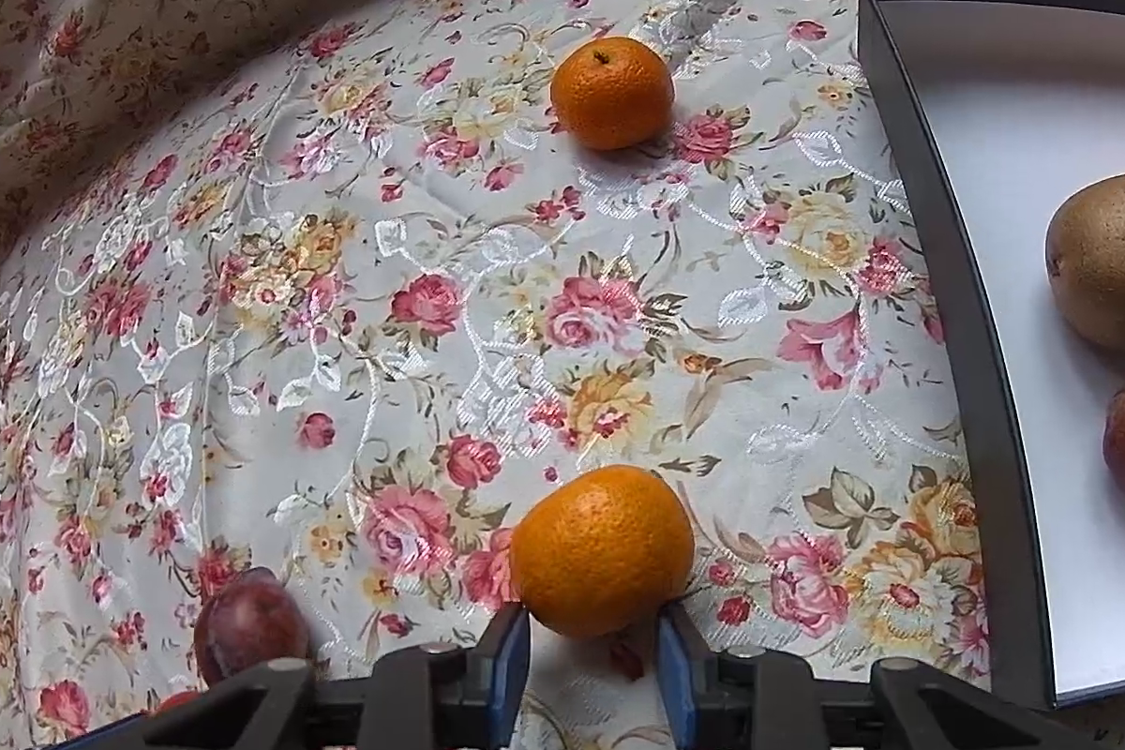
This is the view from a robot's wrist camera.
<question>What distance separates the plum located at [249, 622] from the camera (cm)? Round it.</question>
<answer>17cm.</answer>
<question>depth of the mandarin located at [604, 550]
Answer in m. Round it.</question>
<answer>0.13m.</answer>
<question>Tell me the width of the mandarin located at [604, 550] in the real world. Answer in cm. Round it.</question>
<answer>4cm.</answer>
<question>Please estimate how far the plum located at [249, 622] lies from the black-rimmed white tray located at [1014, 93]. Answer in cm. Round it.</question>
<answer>30cm.</answer>
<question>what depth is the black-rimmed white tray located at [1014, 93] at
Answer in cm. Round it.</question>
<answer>19cm.</answer>
